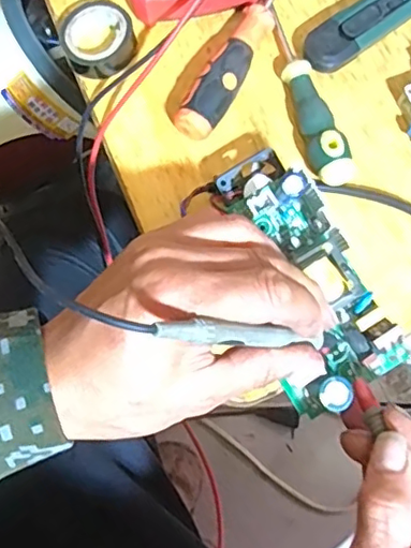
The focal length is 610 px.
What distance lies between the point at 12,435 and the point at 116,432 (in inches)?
1.76

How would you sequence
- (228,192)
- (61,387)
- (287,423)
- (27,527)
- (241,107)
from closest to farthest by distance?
(61,387), (228,192), (241,107), (27,527), (287,423)

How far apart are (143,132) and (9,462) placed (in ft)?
0.682

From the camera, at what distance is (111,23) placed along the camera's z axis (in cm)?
39.7

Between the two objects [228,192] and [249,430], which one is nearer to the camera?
[228,192]

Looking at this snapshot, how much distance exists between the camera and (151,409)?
273 mm

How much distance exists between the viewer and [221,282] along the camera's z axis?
261 mm

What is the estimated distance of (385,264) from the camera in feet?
1.187

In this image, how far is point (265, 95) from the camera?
1.282 ft

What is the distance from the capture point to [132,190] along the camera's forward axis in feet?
1.242

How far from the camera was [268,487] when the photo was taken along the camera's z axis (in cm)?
84.4

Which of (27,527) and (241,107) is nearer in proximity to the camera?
(241,107)

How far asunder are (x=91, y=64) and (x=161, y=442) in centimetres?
57.4

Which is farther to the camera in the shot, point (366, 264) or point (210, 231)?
point (366, 264)

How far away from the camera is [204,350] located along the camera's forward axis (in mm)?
275

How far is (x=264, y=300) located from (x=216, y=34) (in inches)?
8.69

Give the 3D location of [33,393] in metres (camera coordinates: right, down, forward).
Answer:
(-0.074, 0.051, 0.272)

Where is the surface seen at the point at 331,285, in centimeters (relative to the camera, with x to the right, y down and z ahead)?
(6.7, 0.6, 32.5)

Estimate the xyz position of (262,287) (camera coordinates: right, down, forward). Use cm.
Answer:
(2.4, 0.6, 26.3)

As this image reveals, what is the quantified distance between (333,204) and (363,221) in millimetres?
21

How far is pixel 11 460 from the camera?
288 millimetres

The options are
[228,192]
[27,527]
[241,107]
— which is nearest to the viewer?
[228,192]

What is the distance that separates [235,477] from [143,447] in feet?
1.358
